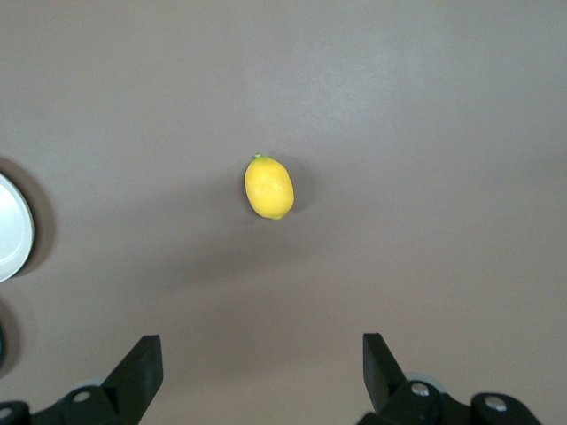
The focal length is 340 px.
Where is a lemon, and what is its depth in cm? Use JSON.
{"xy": [267, 187], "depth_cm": 44.1}
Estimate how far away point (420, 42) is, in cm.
45.4
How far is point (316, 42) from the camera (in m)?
0.46
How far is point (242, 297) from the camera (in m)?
0.54
